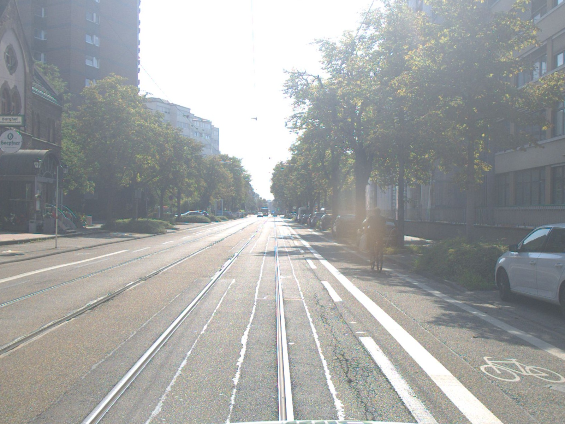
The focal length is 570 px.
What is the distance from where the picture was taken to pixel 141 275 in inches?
537

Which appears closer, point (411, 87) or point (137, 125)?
point (411, 87)

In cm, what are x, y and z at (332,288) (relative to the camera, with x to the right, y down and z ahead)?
(100, 146, 1146)

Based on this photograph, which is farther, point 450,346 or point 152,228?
point 152,228

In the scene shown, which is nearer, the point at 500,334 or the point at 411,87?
the point at 500,334

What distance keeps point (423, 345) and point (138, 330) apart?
360cm

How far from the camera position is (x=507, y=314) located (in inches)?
364

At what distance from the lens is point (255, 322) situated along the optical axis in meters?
8.04

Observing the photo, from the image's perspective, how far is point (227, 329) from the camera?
7.44m

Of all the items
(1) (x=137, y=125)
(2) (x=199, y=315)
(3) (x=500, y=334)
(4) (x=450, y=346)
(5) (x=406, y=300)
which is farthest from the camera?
(1) (x=137, y=125)

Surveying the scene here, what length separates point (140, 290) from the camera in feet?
36.1

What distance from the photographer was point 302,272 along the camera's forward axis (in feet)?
47.6

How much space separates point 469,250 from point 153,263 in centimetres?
894

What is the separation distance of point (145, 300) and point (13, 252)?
13460 millimetres

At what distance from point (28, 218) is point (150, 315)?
81.8ft

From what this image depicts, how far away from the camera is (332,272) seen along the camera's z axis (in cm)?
1473

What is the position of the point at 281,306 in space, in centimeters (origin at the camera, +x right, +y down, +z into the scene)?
(-1, 150, 953)

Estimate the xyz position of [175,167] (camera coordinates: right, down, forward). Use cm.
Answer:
(-962, -383, 5143)

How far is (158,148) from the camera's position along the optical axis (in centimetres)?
4152

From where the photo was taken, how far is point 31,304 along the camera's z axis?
373 inches

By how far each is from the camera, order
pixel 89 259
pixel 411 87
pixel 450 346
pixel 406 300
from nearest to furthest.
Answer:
pixel 450 346 → pixel 406 300 → pixel 411 87 → pixel 89 259

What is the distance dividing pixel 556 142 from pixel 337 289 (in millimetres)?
30326

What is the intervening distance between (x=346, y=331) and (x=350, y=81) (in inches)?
668
